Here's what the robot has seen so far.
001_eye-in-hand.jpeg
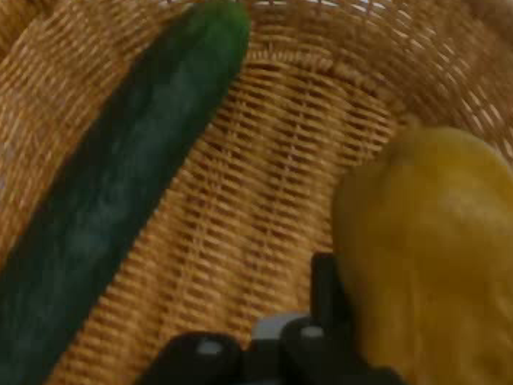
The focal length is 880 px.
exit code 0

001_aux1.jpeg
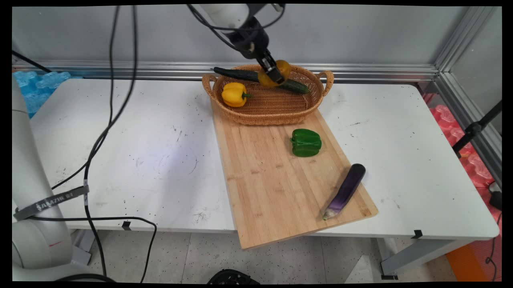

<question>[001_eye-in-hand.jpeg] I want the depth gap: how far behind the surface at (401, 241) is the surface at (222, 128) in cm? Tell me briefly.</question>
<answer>Just about 25 cm.</answer>
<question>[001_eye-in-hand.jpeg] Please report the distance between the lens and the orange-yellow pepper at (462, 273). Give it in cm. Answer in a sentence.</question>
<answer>It's 14 cm away.</answer>
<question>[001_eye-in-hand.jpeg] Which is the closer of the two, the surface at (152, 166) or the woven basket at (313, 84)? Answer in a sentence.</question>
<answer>The surface at (152, 166) is closest.</answer>
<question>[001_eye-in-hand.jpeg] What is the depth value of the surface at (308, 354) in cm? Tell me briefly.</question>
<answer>13 cm.</answer>
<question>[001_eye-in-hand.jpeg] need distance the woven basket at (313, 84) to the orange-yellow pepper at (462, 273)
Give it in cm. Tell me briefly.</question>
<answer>Just about 26 cm.</answer>
